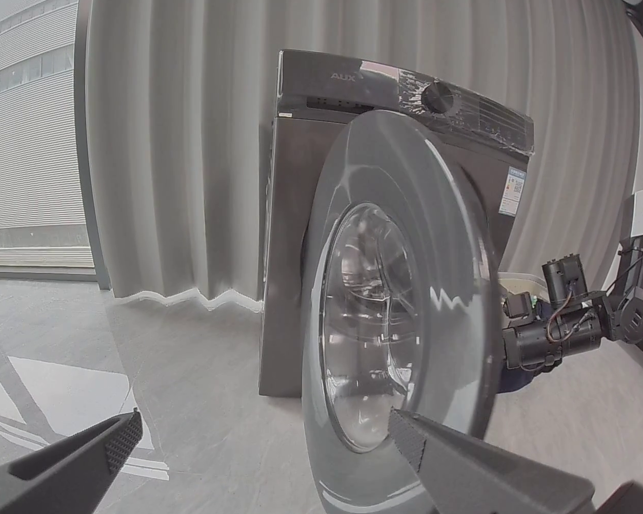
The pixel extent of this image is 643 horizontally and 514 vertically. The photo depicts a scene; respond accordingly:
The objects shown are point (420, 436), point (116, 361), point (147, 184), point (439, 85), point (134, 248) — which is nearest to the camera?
point (420, 436)

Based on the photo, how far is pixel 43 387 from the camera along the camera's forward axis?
1.573 ft

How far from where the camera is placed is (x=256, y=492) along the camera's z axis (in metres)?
0.45

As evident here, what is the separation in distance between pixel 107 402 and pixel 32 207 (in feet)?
4.03

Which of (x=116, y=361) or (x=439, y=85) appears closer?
(x=439, y=85)

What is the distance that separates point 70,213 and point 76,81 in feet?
2.15

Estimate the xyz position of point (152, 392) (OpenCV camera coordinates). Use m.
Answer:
(-0.485, 0.403, 0.618)

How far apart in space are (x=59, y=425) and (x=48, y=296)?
878mm

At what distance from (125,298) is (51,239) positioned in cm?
65.0

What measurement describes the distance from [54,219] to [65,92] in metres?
0.67

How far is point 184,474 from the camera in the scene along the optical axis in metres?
0.43

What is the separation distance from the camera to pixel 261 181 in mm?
944

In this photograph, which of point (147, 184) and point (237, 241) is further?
point (237, 241)

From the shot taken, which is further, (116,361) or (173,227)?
(173,227)

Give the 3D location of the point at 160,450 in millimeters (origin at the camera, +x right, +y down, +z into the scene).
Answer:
(-372, 476, 468)

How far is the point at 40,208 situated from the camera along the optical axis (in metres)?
0.91

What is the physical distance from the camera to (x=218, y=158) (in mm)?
914

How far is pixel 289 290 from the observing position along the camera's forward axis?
57.2cm

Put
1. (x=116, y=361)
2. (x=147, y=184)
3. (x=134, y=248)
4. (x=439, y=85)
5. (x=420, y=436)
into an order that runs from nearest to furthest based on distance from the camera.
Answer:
(x=420, y=436) < (x=439, y=85) < (x=116, y=361) < (x=147, y=184) < (x=134, y=248)

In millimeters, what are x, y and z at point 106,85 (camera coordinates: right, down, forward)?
(-733, -659, 677)

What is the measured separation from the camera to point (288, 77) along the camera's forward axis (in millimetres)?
413

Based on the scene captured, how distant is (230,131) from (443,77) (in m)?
0.90

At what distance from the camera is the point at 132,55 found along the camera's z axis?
2.208 ft
